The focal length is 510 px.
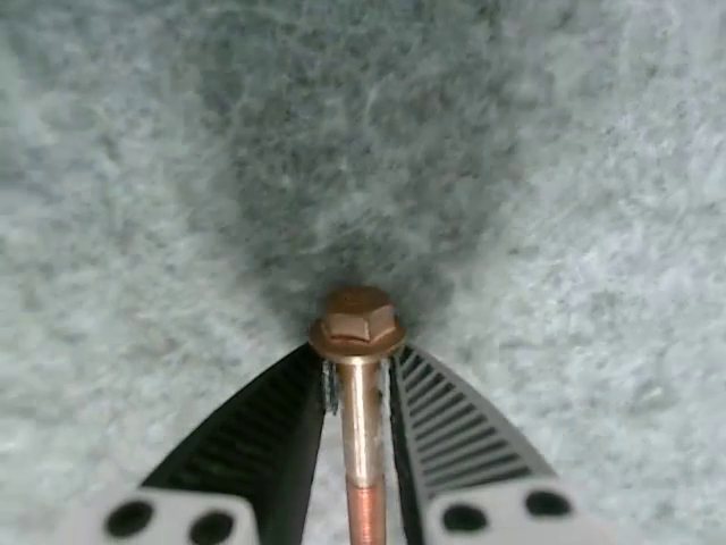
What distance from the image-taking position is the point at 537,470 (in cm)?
8.0

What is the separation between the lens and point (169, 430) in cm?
12.6

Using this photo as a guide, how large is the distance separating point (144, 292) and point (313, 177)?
4.5 centimetres

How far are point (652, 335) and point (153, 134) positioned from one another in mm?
128

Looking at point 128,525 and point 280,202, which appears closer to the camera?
point 128,525

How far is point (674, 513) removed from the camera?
15.6cm

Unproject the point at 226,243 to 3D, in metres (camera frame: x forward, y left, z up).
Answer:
(0.111, 0.030, 0.006)

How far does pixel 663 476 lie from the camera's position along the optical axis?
0.15 meters

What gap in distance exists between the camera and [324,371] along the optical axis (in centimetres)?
11.6

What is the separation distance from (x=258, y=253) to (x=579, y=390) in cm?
9.0

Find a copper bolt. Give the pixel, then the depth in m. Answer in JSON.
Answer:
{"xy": [361, 421], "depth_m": 0.114}

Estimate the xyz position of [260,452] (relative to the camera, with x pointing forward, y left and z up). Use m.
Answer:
(0.090, 0.018, -0.032)

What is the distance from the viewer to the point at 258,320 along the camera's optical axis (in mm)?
118

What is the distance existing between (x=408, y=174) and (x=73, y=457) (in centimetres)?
10.6

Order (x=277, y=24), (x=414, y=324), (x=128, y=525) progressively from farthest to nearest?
(x=414, y=324) → (x=277, y=24) → (x=128, y=525)

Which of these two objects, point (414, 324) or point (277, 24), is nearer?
point (277, 24)

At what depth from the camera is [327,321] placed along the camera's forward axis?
0.11 m

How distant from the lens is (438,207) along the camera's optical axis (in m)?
0.11
